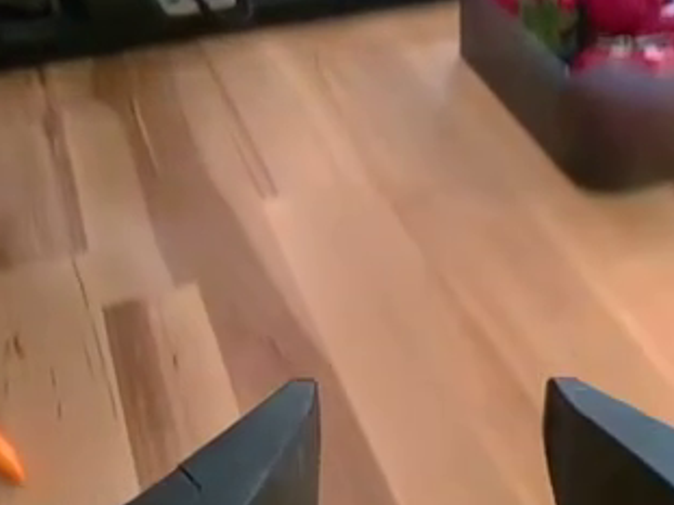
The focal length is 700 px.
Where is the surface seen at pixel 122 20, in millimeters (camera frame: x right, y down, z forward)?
(-139, -151, 477)

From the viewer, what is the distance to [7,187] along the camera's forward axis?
38.6 cm

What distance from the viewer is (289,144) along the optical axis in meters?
0.416

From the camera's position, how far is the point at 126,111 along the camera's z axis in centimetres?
43.7

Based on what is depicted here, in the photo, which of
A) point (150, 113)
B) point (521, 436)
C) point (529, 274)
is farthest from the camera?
point (150, 113)

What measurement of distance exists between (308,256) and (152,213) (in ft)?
0.285

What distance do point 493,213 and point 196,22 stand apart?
0.253 metres

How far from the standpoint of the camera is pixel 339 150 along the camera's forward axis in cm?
41.1

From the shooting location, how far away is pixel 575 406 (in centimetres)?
9.0

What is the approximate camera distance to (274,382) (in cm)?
29.7

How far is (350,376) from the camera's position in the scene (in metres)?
0.299

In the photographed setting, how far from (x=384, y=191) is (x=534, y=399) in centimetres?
14.6

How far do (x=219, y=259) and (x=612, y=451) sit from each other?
11.19 inches

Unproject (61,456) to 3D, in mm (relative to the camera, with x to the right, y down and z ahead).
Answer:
(-105, 79, 273)

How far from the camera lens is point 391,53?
1.605ft

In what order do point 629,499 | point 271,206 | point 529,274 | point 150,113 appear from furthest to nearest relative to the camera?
point 150,113
point 271,206
point 529,274
point 629,499

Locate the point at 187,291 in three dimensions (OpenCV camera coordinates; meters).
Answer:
(-0.069, 0.019, 0.334)

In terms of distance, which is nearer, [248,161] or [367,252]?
[367,252]

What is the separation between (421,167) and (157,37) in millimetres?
213

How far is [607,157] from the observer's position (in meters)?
0.370

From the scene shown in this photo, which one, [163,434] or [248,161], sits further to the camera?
[248,161]

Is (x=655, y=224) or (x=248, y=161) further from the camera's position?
(x=248, y=161)

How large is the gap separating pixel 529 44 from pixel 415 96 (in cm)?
8.4
